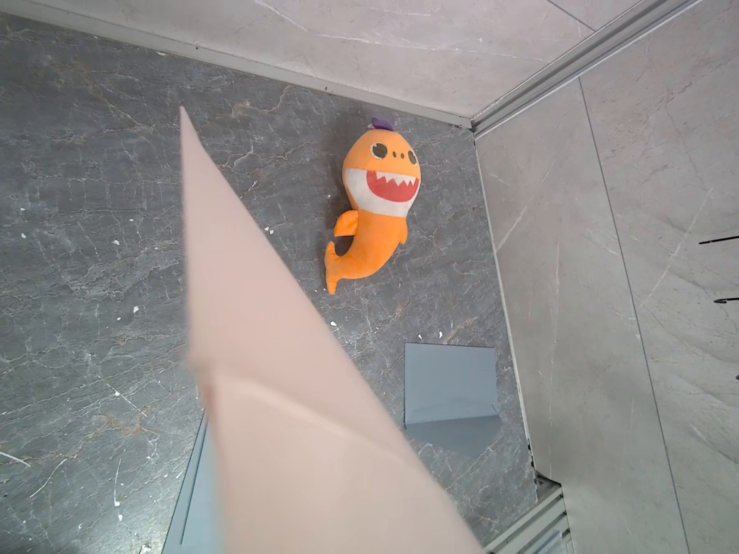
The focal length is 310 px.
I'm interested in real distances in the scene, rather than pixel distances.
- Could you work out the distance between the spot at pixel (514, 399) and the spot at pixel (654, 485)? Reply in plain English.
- It comes to 22.3 cm.
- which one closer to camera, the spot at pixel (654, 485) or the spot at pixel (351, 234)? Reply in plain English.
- That would be the spot at pixel (351, 234).
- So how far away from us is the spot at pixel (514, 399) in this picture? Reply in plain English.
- I'd say 63.9 cm.
